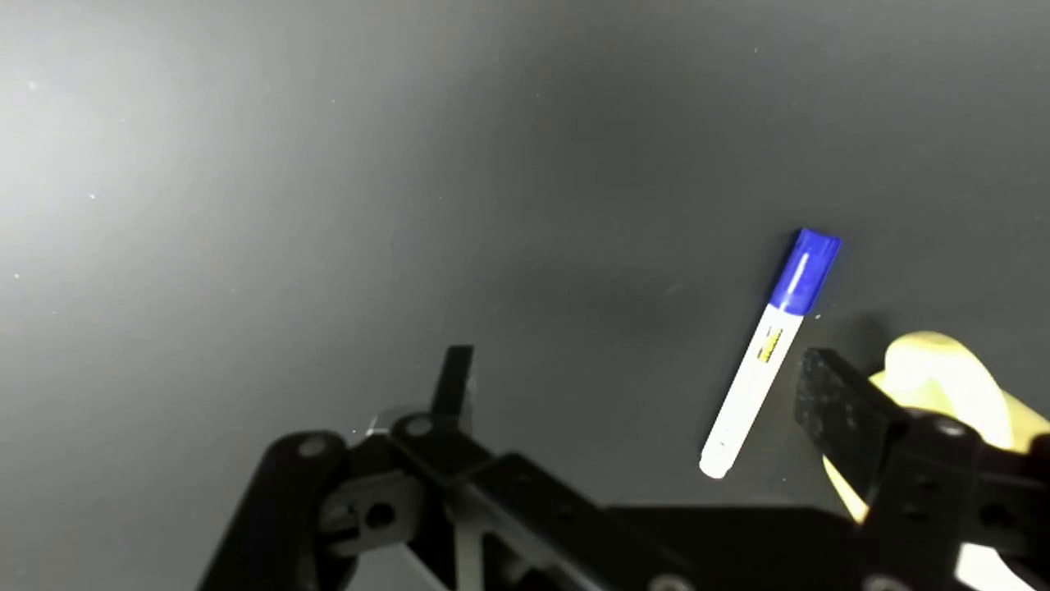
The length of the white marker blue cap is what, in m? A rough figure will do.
Roughly 0.04 m.

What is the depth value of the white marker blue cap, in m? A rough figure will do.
Roughly 0.26 m.

